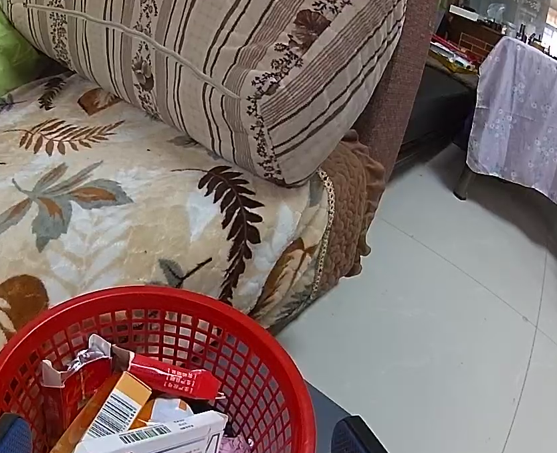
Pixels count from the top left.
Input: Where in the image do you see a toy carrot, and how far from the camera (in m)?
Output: I don't see any toy carrot in this image.
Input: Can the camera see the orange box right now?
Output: Yes
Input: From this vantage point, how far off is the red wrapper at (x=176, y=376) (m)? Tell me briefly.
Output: 0.274 meters or so.
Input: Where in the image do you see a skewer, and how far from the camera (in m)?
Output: This photo doesn't show any skewer.
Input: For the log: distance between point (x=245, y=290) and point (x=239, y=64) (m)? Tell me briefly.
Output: It's about 0.243 meters.
